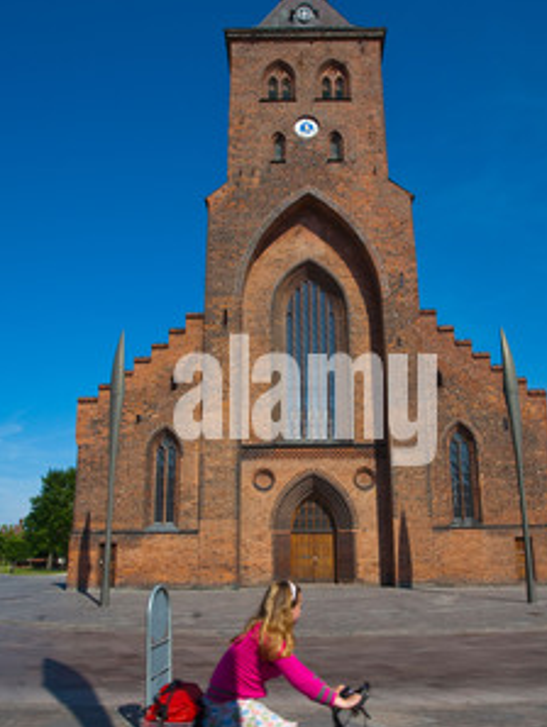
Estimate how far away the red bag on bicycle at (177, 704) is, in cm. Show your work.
Edge pixels: (145, 709), (203, 708)
Real size ≈ 27.8 cm
Size in the image = √((203 − 145)² + (709 − 708)²) = 58 px
Focal length ≈ 620 px
Depth = focal length × real size ÷ size in the image = 620 × 27.8 ÷ 58 = 297.2 cm
